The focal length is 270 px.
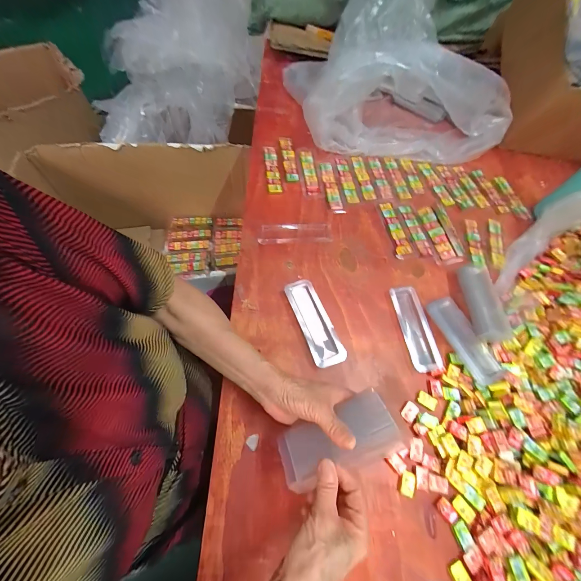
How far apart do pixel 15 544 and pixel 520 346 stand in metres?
0.603

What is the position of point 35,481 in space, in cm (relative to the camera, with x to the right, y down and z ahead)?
(-16.9, 12.7, 18.2)

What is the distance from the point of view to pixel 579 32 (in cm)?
48.5

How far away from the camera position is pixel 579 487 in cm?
35.1

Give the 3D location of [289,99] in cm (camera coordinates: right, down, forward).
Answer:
(-0.2, -46.3, 66.5)

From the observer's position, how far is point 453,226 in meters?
0.536

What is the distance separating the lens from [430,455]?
1.212ft

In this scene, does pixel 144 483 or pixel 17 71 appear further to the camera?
pixel 17 71

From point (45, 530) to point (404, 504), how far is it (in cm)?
36.8

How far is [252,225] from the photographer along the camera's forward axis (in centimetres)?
50.4

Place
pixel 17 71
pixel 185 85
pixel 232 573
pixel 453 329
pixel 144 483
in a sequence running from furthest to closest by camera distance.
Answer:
1. pixel 17 71
2. pixel 185 85
3. pixel 453 329
4. pixel 232 573
5. pixel 144 483

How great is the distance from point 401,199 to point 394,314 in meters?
0.265

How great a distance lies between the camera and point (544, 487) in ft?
1.146

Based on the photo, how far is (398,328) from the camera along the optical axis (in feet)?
1.460

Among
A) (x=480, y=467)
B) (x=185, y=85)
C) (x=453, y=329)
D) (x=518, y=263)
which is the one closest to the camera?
(x=480, y=467)

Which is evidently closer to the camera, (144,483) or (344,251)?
(144,483)

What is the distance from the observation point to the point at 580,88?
0.513 metres

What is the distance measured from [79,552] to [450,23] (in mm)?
1317

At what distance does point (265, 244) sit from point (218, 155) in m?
0.339

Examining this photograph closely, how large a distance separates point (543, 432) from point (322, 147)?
61.6cm

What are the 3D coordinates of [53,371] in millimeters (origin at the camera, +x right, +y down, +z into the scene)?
(-167, 57, 194)

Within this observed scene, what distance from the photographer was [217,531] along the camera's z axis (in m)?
0.320
